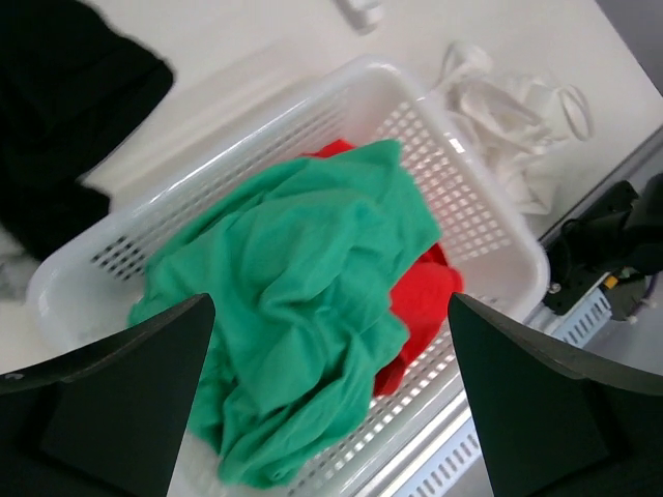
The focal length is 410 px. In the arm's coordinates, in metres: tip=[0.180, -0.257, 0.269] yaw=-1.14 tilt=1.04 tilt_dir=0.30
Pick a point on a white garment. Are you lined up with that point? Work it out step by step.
White garment: pixel (519, 118)
Spot straight below the gripper: (292, 306)
Error right in the image ≈ 0.236 m
Error up in the image ≈ 0.190 m
Image right, in the arm's axes = (cos(yaw), sin(yaw)) = (cos(-1.14), sin(-1.14)) = (0.418, -0.909)
Image up, in the arm's axes = (-sin(yaw), cos(yaw)) = (0.909, 0.418)
Move = error right × image right + error up × image up = 0.236 × (0.418, -0.909) + 0.190 × (0.909, 0.418) = (0.271, -0.135) m
Target = tip + move = (0.180, -0.257) + (0.271, -0.135) = (0.451, -0.392) m
Distance to move = √(0.271² + (-0.135)²) = 0.303 m
Lined up (within 0.02 m)? 0.303 ≥ 0.02, so no
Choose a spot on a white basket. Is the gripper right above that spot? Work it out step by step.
White basket: pixel (84, 290)
Spot straight below the gripper: (292, 306)
Error right in the image ≈ -0.149 m
Error up in the image ≈ 0.013 m
Image right, in the arm's axes = (cos(yaw), sin(yaw)) = (cos(-1.14), sin(-1.14)) = (0.418, -0.909)
Image up, in the arm's axes = (-sin(yaw), cos(yaw)) = (0.909, 0.418)
Move = error right × image right + error up × image up = -0.149 × (0.418, -0.909) + 0.013 × (0.909, 0.418) = (-0.050, 0.141) m
Target = tip + move = (0.180, -0.257) + (-0.050, 0.141) = (0.130, -0.116) m
Distance to move = √((-0.050)² + 0.141²) = 0.150 m
Lined up (within 0.02 m)? 0.150 ≥ 0.02, so no
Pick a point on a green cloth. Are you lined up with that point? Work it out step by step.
Green cloth: pixel (300, 256)
Spot straight below the gripper: (292, 306)
Error right in the image ≈ 0.004 m
Error up in the image ≈ 0.032 m
Image right, in the arm's axes = (cos(yaw), sin(yaw)) = (cos(-1.14), sin(-1.14)) = (0.418, -0.909)
Image up, in the arm's axes = (-sin(yaw), cos(yaw)) = (0.909, 0.418)
Move = error right × image right + error up × image up = 0.004 × (0.418, -0.909) + 0.032 × (0.909, 0.418) = (0.031, 0.010) m
Target = tip + move = (0.180, -0.257) + (0.031, 0.010) = (0.211, -0.247) m
Distance to move = √(0.031² + 0.010²) = 0.033 m
Lined up (within 0.02 m)? 0.033 ≥ 0.02, so no
